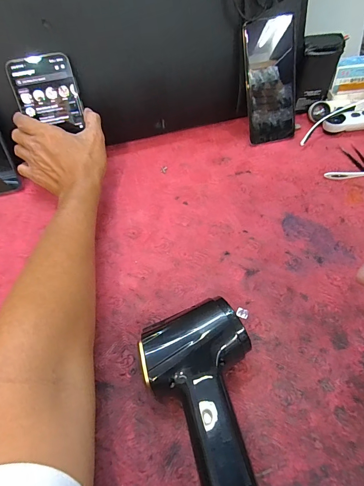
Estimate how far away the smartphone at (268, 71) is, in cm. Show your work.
Edge pixels: (268, 17), (271, 141)
True size across the line of sight: about 18.0 cm
Apparent size = sqrt((271 - 268)^2 + (141 - 17)^2) = 124 px
Focal length: about 310 px
Depth = focal length * true size / apparent size = 310 * 18.0 / 124 = 45.0 cm
